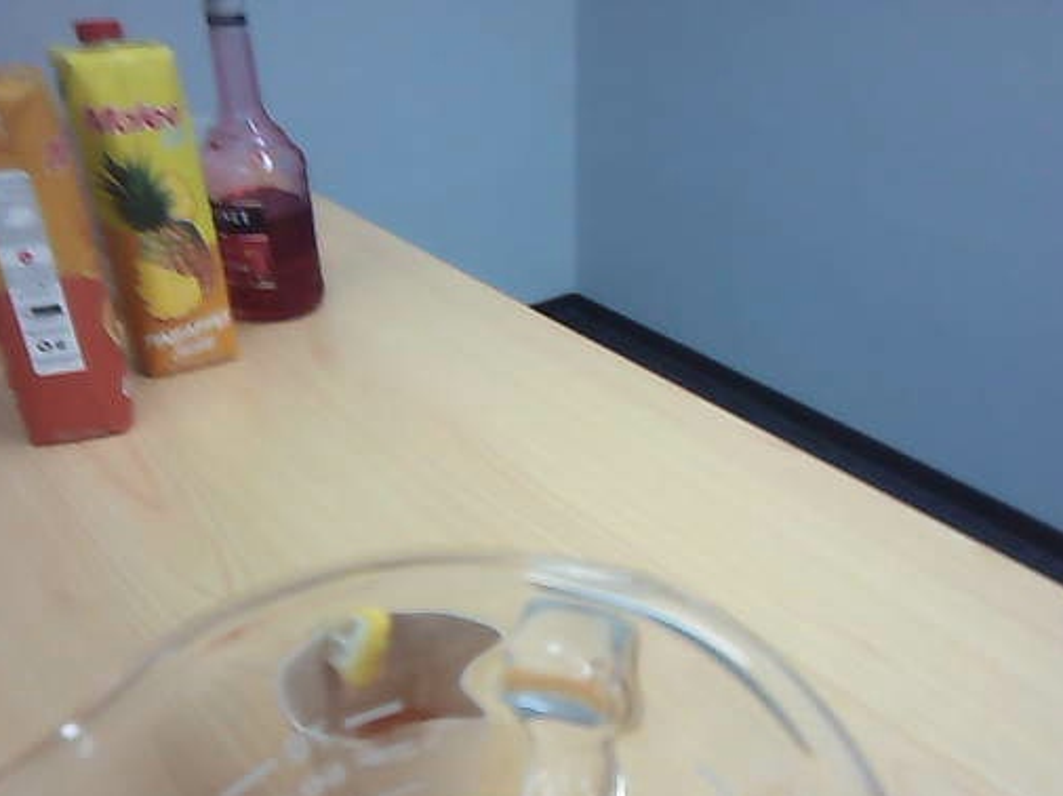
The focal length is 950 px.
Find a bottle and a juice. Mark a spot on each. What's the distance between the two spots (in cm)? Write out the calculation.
Bottle: at (255, 163), depth ≈ 78.3 cm
Juice: at (121, 85), depth ≈ 63.8 cm
Difference across the image ≈ 3.8 cm
Depth difference = 78.3 - 63.8 = 14.5 cm
Straight-line distance = sqrt(difference across the image^2 + depth difference^2) = sqrt(3.8^2 + 14.5^2) = 15.0 cm
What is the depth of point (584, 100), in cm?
248.0
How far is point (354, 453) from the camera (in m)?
0.673
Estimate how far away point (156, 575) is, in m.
0.558
